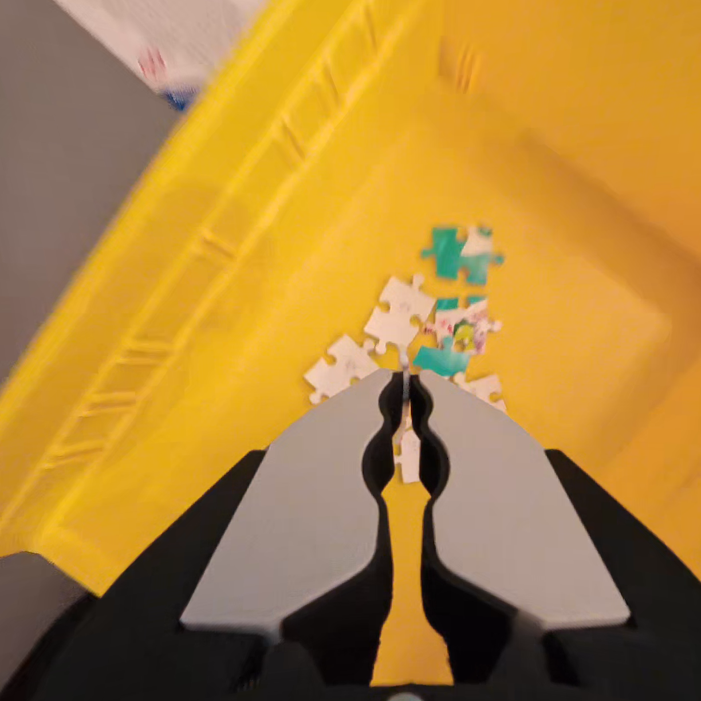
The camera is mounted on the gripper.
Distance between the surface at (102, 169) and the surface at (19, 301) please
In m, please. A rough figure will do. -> 0.08
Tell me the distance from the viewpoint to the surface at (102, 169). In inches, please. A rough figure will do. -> 10
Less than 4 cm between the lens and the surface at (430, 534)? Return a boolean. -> false
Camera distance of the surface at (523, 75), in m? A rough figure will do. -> 0.20
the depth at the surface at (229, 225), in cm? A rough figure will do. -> 18
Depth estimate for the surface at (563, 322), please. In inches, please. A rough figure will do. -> 9
